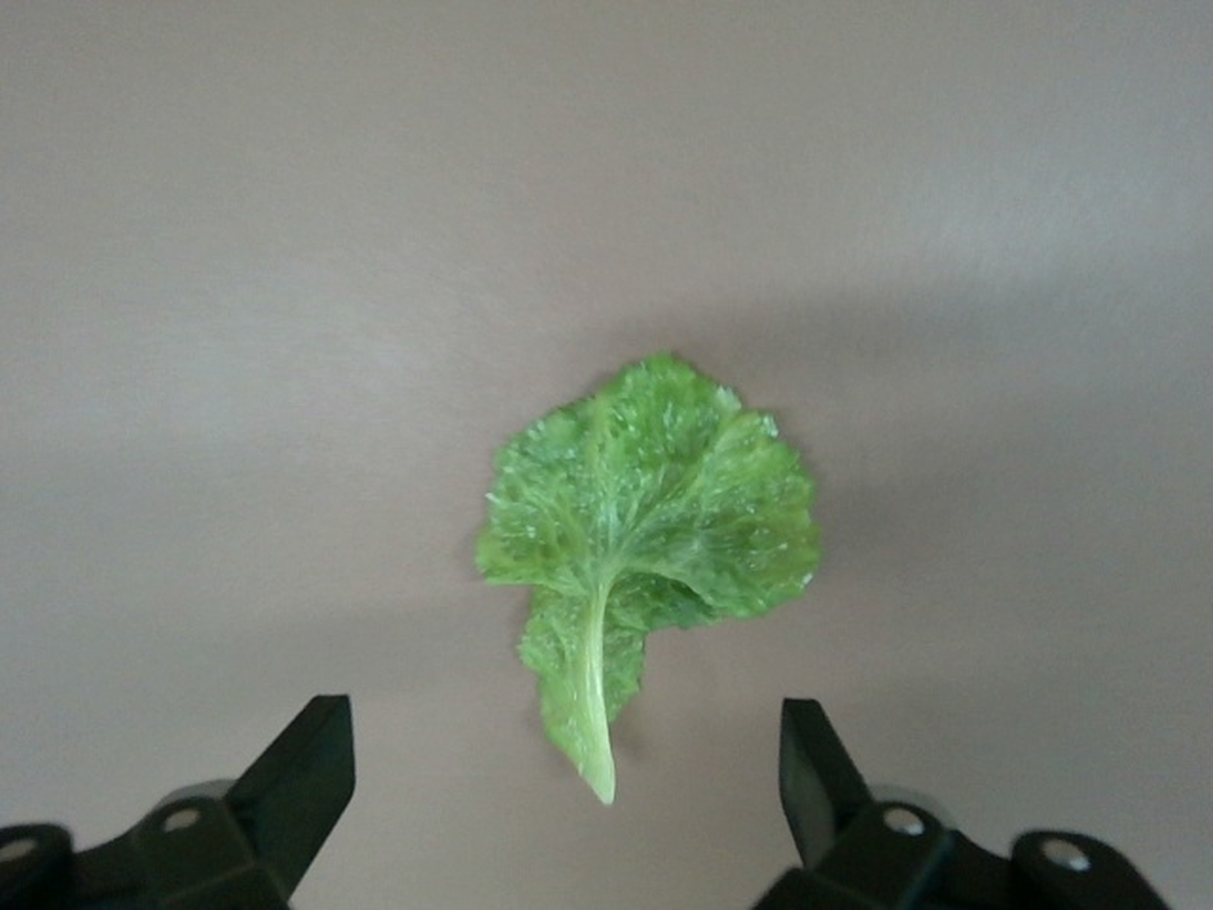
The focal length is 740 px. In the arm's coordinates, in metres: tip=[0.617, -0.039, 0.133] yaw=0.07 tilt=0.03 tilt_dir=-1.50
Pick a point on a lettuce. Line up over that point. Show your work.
Lettuce: at (651, 503)
Where the gripper would land: (586, 587)
Gap right in the picture ≈ 0.025 m
Gap up in the picture ≈ 0.032 m
Picture right, in the arm's axes = (cos(yaw), sin(yaw)) = (cos(0.07), sin(0.07)) = (0.998, 0.070)
Picture up, in the arm's axes = (-sin(yaw), cos(yaw)) = (-0.070, 0.998)
Move = gap right × picture right + gap up × picture up = 0.025 × (0.998, 0.070) + 0.032 × (-0.070, 0.998) = (0.023, 0.034) m
Target = tip + move = (0.617, -0.039) + (0.023, 0.034) = (0.640, -0.005) m
Distance to move = √(0.023² + 0.034²) = 0.041 m
Lined up before moving (within 0.02 m)? 0.041 ≥ 0.02, so no
